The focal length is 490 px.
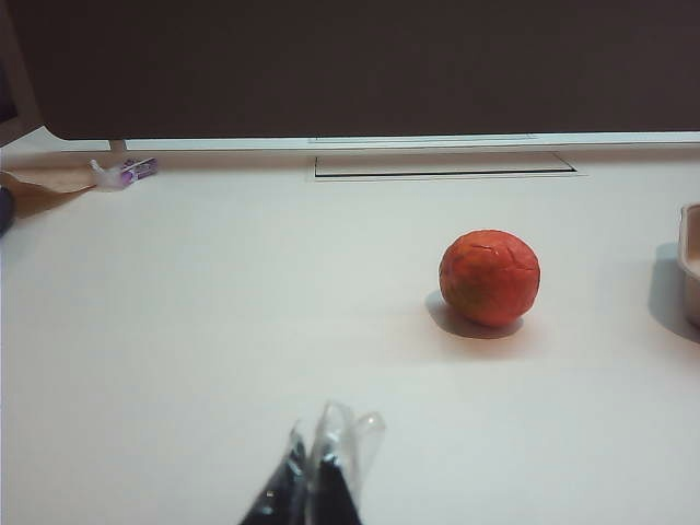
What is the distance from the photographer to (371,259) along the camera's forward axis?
0.49m

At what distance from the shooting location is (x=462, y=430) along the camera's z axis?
0.30 meters

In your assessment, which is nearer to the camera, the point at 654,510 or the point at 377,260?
the point at 654,510

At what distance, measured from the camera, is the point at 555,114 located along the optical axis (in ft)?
2.58

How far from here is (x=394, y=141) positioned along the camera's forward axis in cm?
82.2

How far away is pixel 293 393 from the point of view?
1.070 ft

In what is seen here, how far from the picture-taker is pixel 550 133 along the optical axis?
2.652 feet

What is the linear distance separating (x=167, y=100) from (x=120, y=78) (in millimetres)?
68

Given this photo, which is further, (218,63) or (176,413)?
(218,63)

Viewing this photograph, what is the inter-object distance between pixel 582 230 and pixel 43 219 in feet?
1.98

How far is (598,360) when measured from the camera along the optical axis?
0.35m

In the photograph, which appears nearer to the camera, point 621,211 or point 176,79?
point 621,211

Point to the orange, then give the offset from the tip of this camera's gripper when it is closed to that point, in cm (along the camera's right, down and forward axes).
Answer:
(489,277), offset (10.2, -2.8, 26.0)

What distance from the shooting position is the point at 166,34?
693 millimetres

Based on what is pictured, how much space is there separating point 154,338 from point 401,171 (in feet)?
1.45

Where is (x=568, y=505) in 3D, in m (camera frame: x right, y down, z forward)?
(0.107, 0.124, 0.256)

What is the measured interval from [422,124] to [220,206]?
1.173 feet

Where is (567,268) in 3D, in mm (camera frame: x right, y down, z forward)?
(196, 4, 470)

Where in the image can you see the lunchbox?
(689,264)
